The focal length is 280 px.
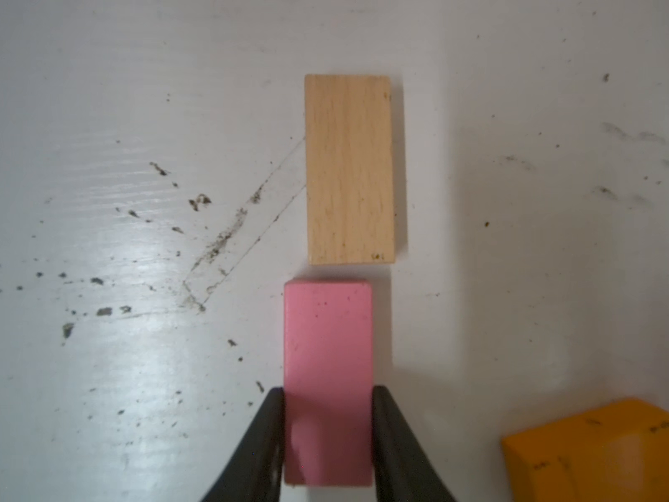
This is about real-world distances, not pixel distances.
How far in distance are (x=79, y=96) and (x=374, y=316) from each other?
5.23 inches

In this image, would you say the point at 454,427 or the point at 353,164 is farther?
the point at 454,427

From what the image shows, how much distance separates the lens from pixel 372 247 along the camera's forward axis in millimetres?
93

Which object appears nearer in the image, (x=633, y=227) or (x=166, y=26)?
(x=166, y=26)

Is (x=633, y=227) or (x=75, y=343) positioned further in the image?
(x=633, y=227)

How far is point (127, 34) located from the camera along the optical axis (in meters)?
0.10

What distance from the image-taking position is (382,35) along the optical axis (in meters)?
0.11

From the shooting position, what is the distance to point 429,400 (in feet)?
0.37

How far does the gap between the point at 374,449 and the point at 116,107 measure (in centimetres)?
14.1

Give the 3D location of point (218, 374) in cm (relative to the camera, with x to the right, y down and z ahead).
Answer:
(-4.3, 4.2, 10.3)

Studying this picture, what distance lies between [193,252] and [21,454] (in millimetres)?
87

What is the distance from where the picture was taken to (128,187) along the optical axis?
99mm

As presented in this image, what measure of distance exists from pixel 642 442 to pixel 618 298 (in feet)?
0.16

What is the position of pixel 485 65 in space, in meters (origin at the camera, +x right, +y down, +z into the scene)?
(0.062, -0.071, 0.117)

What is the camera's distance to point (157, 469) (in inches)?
3.92

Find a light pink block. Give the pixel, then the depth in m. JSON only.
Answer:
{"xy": [327, 347], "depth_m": 0.088}

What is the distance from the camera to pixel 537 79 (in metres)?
0.12

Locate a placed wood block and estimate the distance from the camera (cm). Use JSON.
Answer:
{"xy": [350, 169], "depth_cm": 9.3}

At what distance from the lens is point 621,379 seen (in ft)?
0.40
